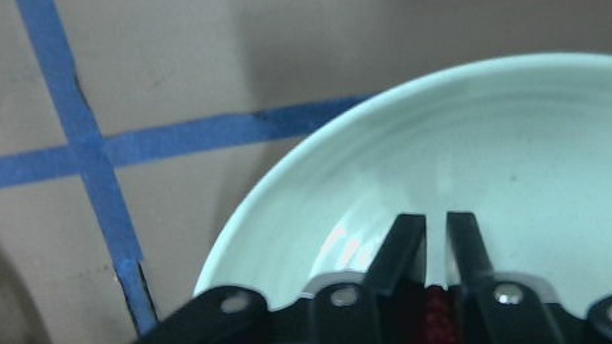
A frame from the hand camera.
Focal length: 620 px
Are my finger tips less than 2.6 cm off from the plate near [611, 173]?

nope

